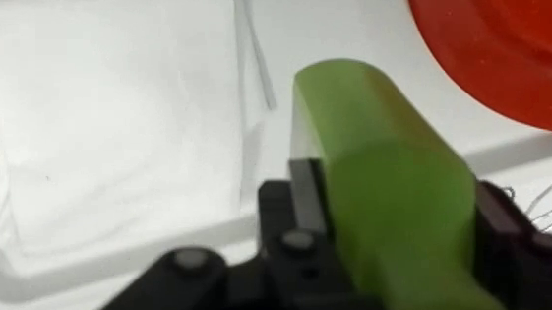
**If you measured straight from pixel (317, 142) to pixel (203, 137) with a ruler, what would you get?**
Close to 271 mm.

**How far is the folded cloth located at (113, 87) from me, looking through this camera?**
It's 401 mm away.

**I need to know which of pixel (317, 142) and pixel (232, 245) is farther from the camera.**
Pixel (232, 245).

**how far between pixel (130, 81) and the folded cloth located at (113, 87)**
I'd say 10 mm.

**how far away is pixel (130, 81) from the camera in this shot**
Its depth is about 402 mm.

